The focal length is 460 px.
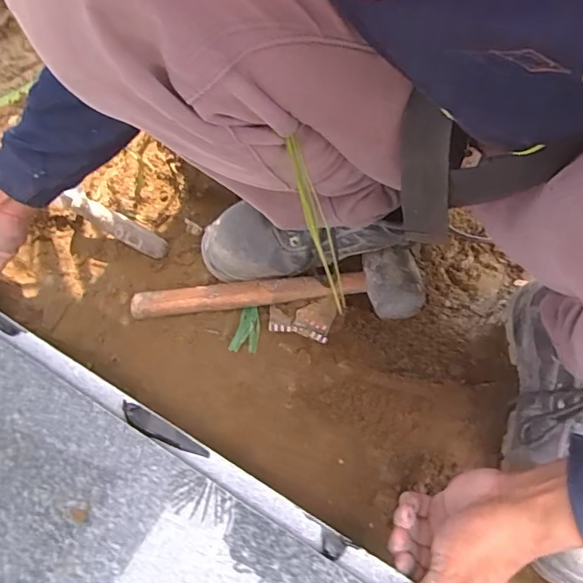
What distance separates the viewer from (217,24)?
0.637 ft

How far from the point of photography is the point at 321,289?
21.06 inches

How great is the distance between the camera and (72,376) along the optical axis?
427mm

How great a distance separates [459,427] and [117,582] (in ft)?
1.11

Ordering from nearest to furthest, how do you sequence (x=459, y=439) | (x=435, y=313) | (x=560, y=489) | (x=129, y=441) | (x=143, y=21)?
(x=143, y=21) < (x=560, y=489) < (x=129, y=441) < (x=459, y=439) < (x=435, y=313)

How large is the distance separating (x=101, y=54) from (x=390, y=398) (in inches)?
16.04

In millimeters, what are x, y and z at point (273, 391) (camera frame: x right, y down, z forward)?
(-20, 109, 504)

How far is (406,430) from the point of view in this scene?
0.48 m

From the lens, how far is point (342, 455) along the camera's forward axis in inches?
18.59

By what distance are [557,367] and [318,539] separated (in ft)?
0.86

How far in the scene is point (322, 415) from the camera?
0.49 m

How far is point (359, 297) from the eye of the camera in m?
0.55

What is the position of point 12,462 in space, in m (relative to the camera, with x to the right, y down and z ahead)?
(-0.231, 0.141, 0.382)

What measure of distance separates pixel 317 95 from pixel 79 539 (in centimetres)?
36.2

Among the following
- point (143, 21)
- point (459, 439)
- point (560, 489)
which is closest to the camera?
point (143, 21)

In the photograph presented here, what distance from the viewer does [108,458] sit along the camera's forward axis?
1.263ft

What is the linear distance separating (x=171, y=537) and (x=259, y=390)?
7.06 inches

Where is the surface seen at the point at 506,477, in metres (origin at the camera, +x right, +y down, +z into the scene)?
(0.156, 0.136, 0.337)

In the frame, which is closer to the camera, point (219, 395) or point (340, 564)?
point (340, 564)

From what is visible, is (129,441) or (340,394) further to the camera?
(340,394)

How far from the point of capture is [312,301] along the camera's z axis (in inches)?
21.21

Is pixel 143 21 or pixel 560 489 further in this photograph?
pixel 560 489

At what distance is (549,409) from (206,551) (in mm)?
323
